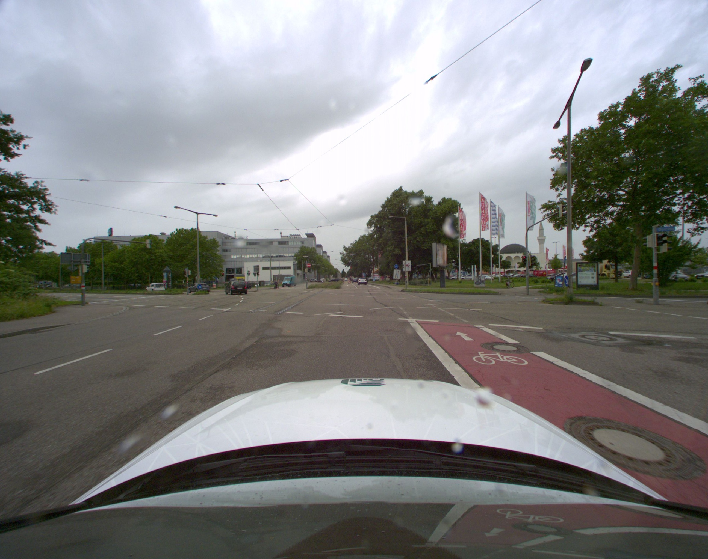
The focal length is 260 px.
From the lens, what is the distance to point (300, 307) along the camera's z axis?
47.4 feet

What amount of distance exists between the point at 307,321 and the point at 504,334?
6269 millimetres

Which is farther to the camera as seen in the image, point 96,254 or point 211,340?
point 96,254

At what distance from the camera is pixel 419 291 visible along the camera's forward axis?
26.6 metres

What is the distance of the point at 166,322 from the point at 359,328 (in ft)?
25.4

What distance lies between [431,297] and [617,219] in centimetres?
1560

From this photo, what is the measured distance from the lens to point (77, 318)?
12.5 m

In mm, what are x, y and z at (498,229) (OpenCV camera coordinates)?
(19494, -6683, 36981)

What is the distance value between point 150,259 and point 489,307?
7221 centimetres

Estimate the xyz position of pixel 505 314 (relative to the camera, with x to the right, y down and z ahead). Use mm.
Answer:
(5618, 1398, 10155)

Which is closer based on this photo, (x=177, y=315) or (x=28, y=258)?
(x=177, y=315)

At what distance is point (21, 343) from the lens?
7258 millimetres

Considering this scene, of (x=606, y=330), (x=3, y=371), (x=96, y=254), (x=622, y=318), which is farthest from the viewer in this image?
(x=96, y=254)

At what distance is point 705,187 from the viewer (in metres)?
17.0

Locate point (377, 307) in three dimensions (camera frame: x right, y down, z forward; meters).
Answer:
(0.94, 1.49, 13.47)

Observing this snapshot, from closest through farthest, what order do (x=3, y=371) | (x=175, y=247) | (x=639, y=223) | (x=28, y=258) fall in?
(x=3, y=371) < (x=639, y=223) < (x=28, y=258) < (x=175, y=247)

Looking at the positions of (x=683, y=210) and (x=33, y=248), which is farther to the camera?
(x=33, y=248)

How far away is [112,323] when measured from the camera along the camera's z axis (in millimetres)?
10698

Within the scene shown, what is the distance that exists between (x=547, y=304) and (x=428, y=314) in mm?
7013

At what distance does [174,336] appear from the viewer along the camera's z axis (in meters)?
7.57

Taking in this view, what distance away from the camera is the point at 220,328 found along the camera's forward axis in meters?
8.60

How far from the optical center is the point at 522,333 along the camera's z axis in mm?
7058

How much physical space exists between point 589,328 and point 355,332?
21.6 ft
